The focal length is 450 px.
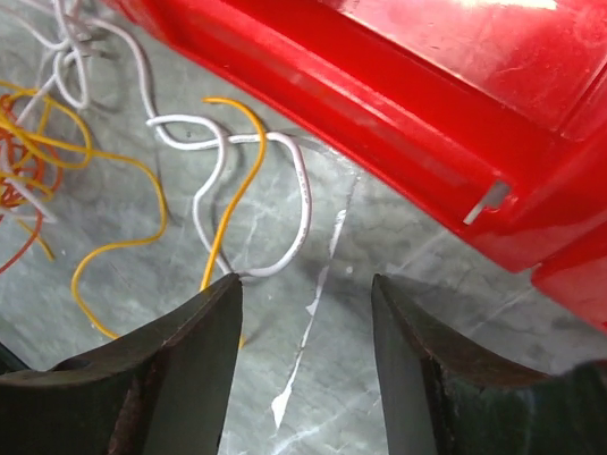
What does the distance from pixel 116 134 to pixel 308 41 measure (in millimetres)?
133

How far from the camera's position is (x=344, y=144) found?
104 mm

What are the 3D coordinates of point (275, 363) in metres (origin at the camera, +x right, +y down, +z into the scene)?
(-0.012, 0.057, 0.188)

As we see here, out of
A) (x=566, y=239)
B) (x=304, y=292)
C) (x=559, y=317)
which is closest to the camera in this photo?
(x=566, y=239)

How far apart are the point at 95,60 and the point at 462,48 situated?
0.153 m

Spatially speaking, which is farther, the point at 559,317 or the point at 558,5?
the point at 559,317

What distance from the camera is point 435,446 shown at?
6.4cm

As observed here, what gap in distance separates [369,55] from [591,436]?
0.089 m

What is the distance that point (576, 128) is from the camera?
0.343ft

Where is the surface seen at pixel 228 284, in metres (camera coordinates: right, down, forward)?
(-0.022, 0.016, 0.131)

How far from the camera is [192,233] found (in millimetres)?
191

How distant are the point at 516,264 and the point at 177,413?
0.073 metres

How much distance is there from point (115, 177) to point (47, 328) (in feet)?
0.458

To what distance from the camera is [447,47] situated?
11.5 centimetres

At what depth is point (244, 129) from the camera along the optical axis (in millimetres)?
162

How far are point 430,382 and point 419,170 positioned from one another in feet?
0.139

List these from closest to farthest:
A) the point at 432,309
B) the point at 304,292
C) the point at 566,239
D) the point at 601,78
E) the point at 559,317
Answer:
the point at 566,239 < the point at 601,78 < the point at 559,317 < the point at 432,309 < the point at 304,292

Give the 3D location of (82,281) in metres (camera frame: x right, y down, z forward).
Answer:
(-0.121, 0.030, 0.248)

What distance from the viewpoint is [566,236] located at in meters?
0.068

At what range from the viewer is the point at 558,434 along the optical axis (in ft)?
0.120

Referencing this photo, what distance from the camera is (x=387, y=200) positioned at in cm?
14.0

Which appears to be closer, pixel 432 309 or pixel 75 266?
pixel 432 309

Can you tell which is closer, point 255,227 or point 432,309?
point 432,309
